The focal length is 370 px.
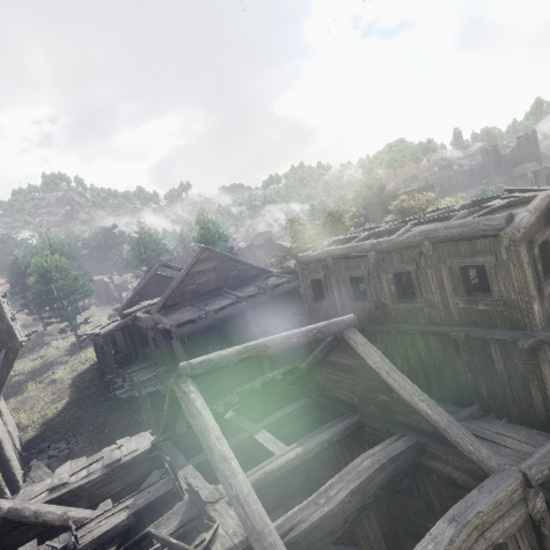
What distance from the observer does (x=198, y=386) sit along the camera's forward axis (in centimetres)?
2230

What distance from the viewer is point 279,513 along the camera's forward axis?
14.1m

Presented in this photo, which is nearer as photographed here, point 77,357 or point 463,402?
point 463,402

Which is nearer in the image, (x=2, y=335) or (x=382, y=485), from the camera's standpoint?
(x=382, y=485)

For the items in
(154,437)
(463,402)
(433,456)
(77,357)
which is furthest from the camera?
(77,357)

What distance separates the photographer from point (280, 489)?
48.3ft

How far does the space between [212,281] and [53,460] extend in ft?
40.8

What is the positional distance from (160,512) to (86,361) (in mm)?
27019

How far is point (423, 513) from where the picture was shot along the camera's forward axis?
9.80 m

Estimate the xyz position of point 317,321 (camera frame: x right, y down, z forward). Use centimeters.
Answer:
(188, 200, 1577)

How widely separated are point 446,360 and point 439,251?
3385 millimetres

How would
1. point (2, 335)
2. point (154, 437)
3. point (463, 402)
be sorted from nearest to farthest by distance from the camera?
point (463, 402), point (154, 437), point (2, 335)

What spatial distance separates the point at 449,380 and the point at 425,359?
93 centimetres

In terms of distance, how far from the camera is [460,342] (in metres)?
10.4

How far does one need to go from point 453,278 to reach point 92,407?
2348 centimetres

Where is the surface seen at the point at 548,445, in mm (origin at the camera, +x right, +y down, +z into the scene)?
(5925, 3693, 7671)

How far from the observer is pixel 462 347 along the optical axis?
10.4 meters

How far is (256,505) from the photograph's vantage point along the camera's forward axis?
643 centimetres

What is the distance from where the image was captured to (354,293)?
13717 millimetres

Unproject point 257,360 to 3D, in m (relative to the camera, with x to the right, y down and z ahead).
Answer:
(-1.08, 5.74, 24.78)

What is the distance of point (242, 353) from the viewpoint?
9260 millimetres

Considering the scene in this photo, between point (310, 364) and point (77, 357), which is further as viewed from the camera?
point (77, 357)

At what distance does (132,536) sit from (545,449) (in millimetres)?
9005
